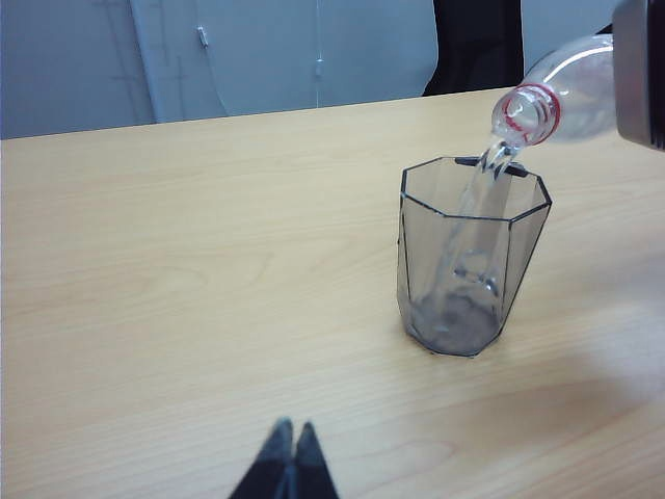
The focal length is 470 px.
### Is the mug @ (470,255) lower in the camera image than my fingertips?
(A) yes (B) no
B

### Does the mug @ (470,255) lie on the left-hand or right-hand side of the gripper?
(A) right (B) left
A

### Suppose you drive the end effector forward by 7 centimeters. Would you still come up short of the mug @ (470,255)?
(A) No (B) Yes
B

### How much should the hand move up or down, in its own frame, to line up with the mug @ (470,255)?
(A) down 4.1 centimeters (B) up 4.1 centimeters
A

